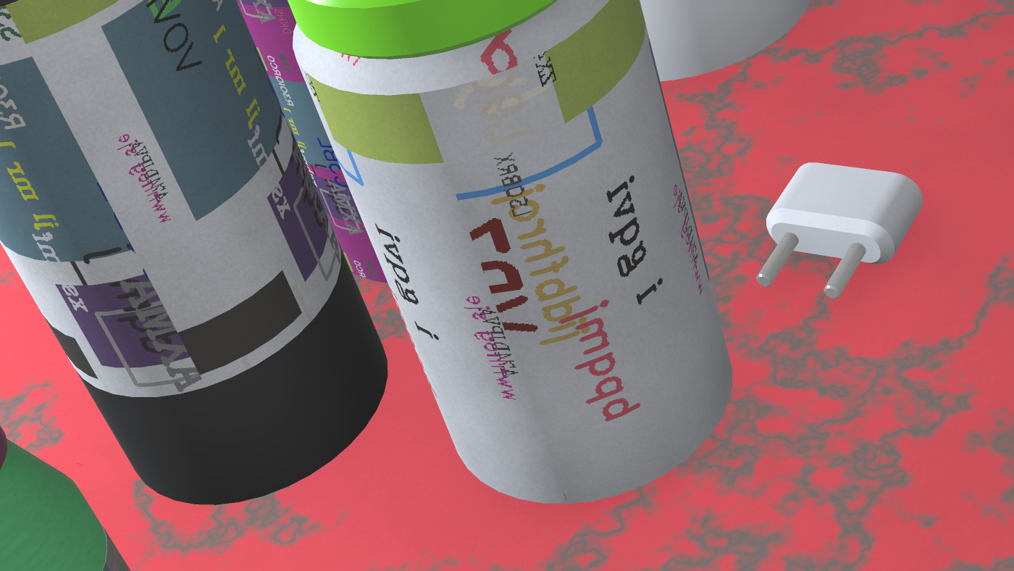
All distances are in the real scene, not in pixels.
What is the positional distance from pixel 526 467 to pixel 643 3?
18.4cm

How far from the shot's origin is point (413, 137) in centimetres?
32.7

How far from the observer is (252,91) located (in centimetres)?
38.8

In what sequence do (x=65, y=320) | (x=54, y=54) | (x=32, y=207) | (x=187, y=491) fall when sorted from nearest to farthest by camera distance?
(x=54, y=54), (x=32, y=207), (x=65, y=320), (x=187, y=491)

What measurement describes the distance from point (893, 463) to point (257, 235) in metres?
0.158

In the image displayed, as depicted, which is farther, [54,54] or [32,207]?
[32,207]

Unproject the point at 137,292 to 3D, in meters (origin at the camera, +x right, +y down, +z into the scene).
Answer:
(-0.086, 0.002, 0.387)

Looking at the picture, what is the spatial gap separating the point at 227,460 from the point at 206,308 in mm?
48

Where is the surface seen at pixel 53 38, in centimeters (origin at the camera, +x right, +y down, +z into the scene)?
(-9.5, -5.2, 34.6)

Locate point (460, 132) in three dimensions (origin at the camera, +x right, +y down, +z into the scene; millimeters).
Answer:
(-9, -30, 325)

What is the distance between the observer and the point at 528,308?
0.353 meters

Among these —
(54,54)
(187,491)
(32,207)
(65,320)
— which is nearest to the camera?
(54,54)

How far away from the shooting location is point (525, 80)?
320 mm

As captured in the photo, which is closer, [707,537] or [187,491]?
[707,537]

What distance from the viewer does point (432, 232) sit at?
0.344 metres

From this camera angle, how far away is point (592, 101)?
1.085 ft

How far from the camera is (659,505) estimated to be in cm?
39.2

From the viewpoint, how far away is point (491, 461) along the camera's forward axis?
1.290 ft

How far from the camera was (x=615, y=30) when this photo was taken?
0.330 meters

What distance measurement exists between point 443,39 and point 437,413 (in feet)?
0.483

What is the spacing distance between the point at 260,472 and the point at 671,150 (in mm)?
142

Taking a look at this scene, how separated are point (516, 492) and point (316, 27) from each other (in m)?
0.129

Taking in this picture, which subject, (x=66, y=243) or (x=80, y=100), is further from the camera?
(x=66, y=243)
